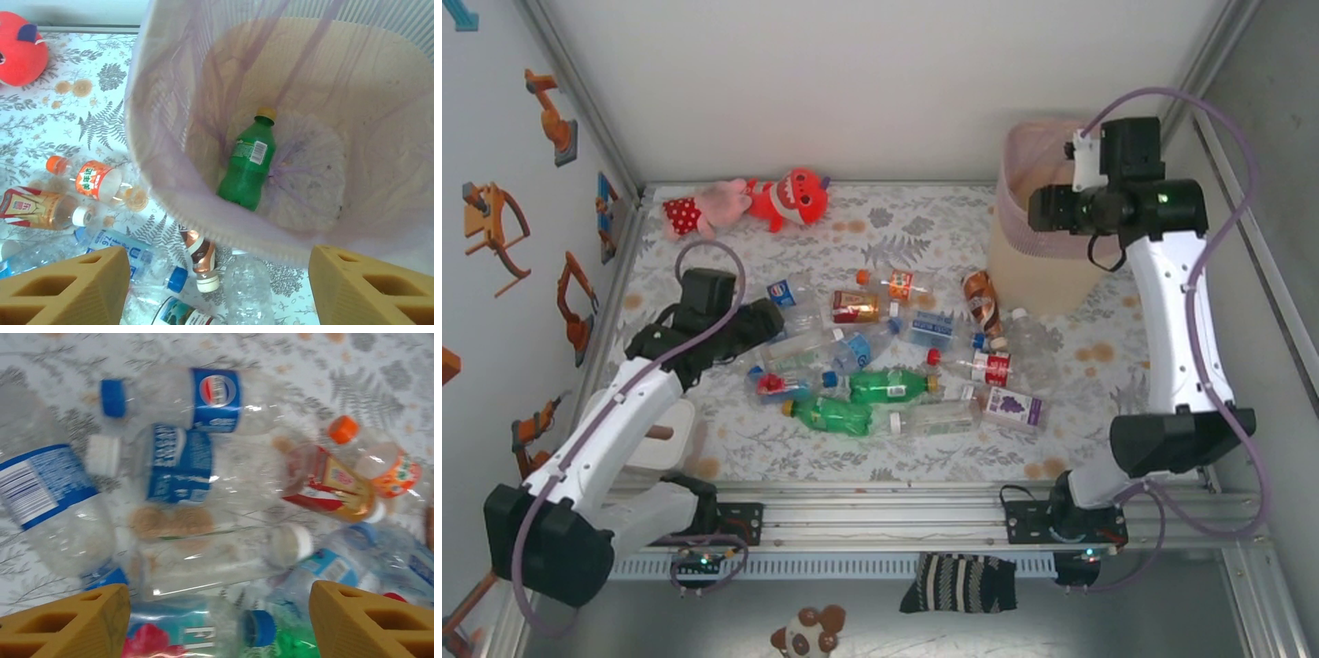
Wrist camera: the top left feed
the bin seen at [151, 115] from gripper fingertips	101 millimeters
